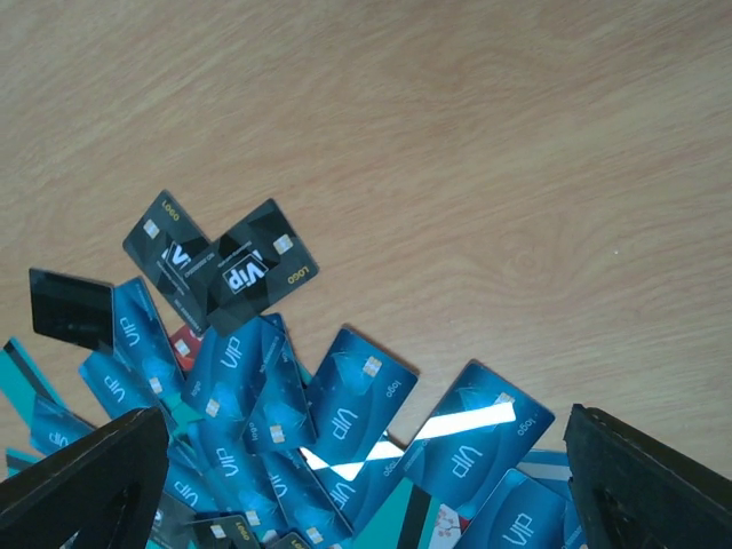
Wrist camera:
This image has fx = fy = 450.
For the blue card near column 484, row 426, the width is 2.0 in.
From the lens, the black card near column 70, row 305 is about 13.2 in away.
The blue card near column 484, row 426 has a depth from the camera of 9.9 in.
